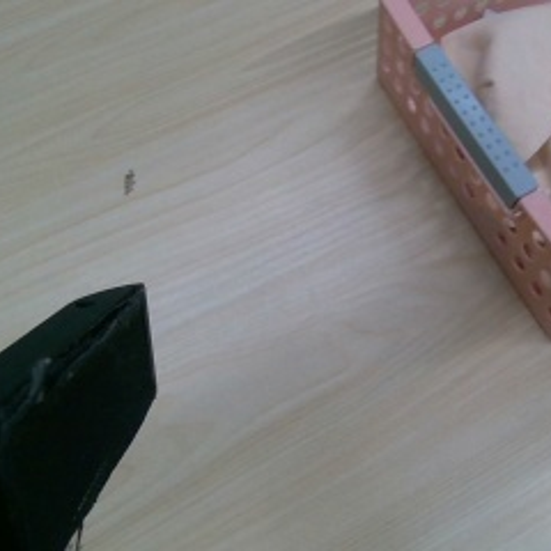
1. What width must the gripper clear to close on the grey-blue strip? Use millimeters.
14 millimeters
